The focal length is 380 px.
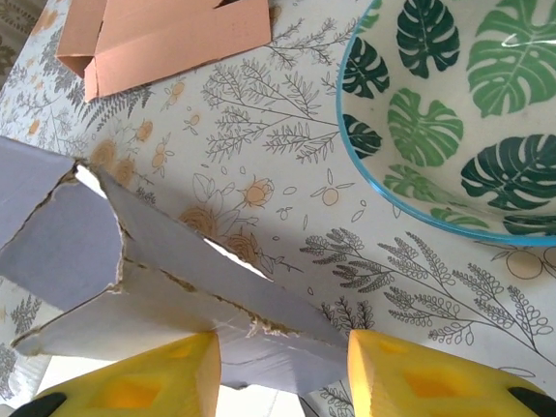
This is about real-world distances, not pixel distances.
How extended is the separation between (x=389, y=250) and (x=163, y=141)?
7.66 inches

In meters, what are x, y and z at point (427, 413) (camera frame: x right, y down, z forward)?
(0.023, 0.031, 0.057)

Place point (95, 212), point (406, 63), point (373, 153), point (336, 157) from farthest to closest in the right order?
point (336, 157) > point (406, 63) > point (373, 153) > point (95, 212)

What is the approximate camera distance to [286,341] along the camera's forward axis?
0.107m

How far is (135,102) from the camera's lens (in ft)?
1.080

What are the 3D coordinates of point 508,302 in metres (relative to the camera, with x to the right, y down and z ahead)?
(0.087, 0.035, 0.141)

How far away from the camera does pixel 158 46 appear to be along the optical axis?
0.305m

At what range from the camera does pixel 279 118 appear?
0.231 meters

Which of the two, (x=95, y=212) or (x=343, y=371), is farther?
(x=343, y=371)

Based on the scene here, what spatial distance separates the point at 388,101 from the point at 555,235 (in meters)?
0.083

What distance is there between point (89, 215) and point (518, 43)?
0.171 metres

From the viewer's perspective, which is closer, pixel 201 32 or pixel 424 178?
pixel 424 178

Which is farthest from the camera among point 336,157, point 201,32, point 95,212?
point 201,32

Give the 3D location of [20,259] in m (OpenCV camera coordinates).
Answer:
(-0.052, 0.010, 0.075)

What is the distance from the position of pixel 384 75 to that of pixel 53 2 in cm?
58.3

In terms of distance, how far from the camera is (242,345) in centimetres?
10.2

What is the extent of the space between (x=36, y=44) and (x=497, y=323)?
63.4cm

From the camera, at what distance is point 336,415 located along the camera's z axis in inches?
6.40

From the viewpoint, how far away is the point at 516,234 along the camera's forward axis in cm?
9.8

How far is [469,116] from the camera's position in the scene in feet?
0.518

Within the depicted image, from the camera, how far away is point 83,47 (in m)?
0.352

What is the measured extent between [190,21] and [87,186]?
254 mm

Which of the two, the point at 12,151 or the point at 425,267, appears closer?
the point at 12,151
